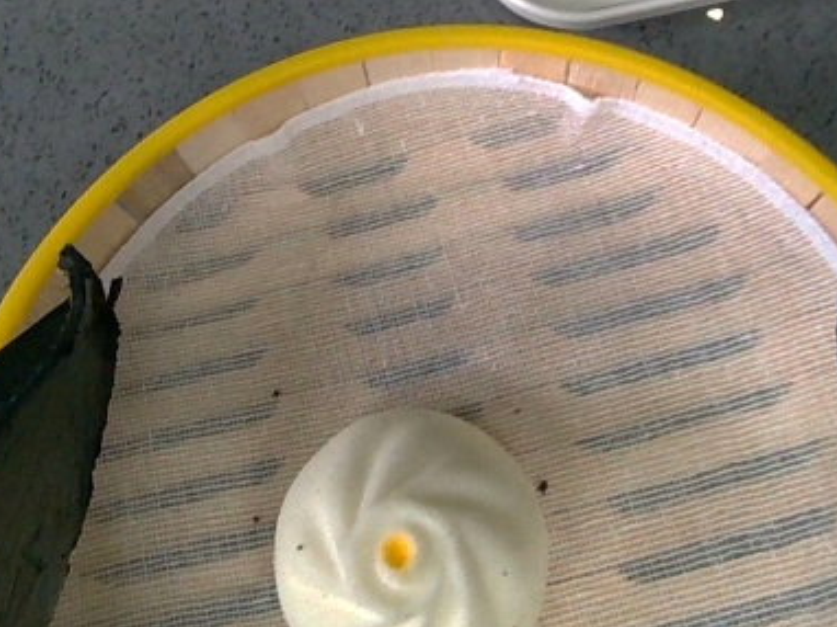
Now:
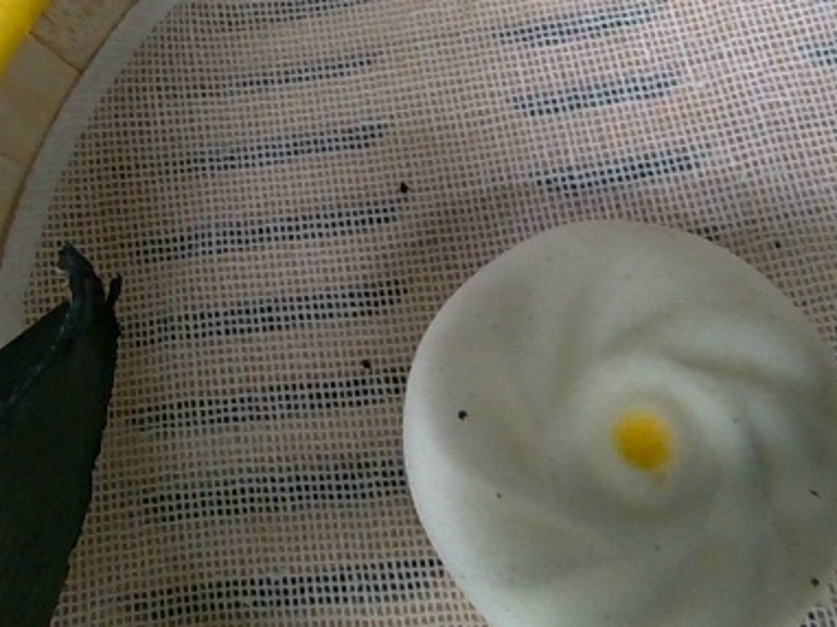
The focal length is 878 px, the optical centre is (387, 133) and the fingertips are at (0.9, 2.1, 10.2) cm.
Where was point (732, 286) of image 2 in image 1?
[462, 448]
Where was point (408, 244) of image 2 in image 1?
[280, 432]
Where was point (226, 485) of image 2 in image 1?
[166, 615]
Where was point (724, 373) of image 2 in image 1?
[446, 506]
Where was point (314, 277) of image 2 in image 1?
[219, 461]
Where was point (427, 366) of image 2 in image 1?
[284, 517]
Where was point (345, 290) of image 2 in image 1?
[240, 469]
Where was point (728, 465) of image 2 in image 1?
[447, 563]
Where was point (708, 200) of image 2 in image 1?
[473, 384]
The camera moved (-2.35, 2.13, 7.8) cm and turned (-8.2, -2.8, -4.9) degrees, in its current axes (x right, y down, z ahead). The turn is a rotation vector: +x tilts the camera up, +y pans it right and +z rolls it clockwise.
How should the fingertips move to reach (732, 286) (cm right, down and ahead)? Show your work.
Match in image 1: (462, 448)
Lens distortion: small
Without the rotation = (462, 448) rotated by (8.2, 2.8, 4.9) degrees = (481, 320)
Disparity in x = 481 - 732 = -251 px
Pixels from centre = 481 - 387 = 94 px
Depth = (focal length × move right - pixels from centre × move ahead) / disparity = (878 × (-2.35) - 94 × 7.8) / (-251) = (-2063.3 - 733.2) / (-251) = -2796.5 / (-251) = 11.1 cm
Right of the camera = (x - centre x) × depth / focal length = (732 - 387) × 11.1 / 878 = 4.4 cm
Down from the camera = (y - centre y) × depth / focal length = (286 - 133) × 11.1 / 878 = 1.9 cm
Offset = (right, down, depth) - fingertips = (4.4, 1.9, 11.1) - (0.9, 2.1, 10.2) = (3.5, -0.2, 0.9) cm
Between the fingers? maybe
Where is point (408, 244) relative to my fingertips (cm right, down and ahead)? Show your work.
Match in image 1: (280, 432)
Lens distortion: small
Without the rotation = (280, 432) rotated by (8.2, 2.8, 4.9) degrees = (308, 288)
Disparity in x = 308 - 408 = -100 px
Pixels from centre = 308 - 387 = -79 px
Depth = (focal length × move right - pixels from centre × move ahead) / disparity = (878 × (-2.35) - (-79) × 7.8) / (-100) = (-2063.3 - (-616.2)) / (-100) = -1447.1 / (-100) = 14.5 cm
Right of the camera = (x - centre x) × depth / focal length = (408 - 387) × 14.5 / 878 = 0.3 cm
Down from the camera = (y - centre y) × depth / focal length = (244 - 133) × 14.5 / 878 = 1.8 cm
Offset = (right, down, depth) - fingertips = (0.3, 1.8, 14.5) - (0.9, 2.1, 10.2) = (-0.6, -0.3, 4.3) cm
Between the fingers? no
